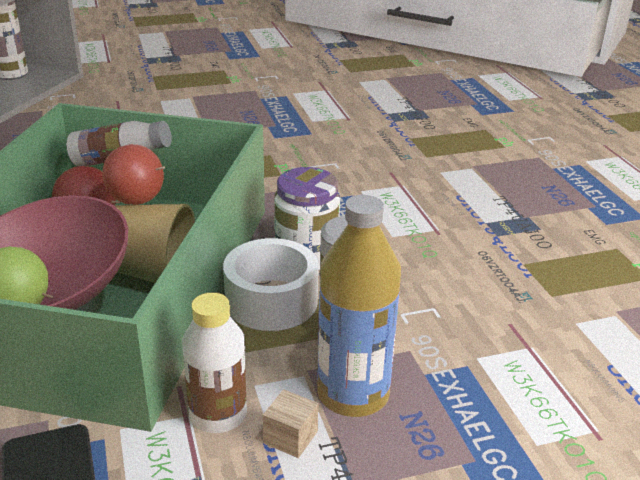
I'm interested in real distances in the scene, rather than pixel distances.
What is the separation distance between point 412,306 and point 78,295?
343mm

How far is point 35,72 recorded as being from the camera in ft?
4.405

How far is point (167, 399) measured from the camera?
2.334 feet

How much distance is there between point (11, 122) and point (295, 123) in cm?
43.3

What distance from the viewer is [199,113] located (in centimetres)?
124.0

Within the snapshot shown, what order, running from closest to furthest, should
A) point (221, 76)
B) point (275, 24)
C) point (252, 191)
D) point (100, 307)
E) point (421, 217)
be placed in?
point (100, 307), point (252, 191), point (421, 217), point (221, 76), point (275, 24)

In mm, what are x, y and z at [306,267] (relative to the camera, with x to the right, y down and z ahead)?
(-14, 29, 826)

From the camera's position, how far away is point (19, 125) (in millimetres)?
1189

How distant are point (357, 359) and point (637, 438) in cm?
25.7

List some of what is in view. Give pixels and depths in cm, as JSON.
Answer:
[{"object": "bowl", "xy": [70, 244], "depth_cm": 81.7}]

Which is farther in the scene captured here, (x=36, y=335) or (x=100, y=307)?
(x=100, y=307)

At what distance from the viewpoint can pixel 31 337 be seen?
0.647 m

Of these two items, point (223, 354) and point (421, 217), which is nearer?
point (223, 354)

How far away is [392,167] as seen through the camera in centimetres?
110.0

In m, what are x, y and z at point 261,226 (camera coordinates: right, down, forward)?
(-0.072, -0.017, 0.963)

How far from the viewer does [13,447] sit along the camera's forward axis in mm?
652

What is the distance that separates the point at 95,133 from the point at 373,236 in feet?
1.416

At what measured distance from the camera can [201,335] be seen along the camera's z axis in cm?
63.4
